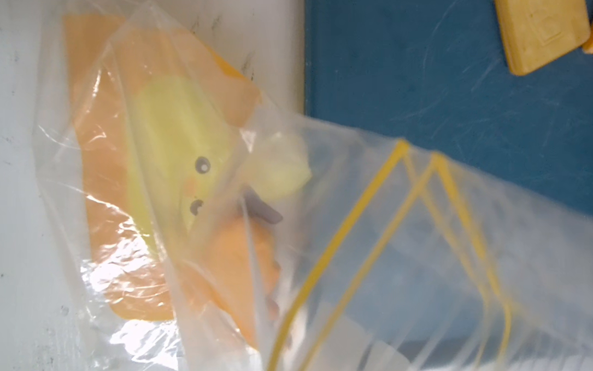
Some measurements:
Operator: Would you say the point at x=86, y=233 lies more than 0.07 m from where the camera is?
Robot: yes
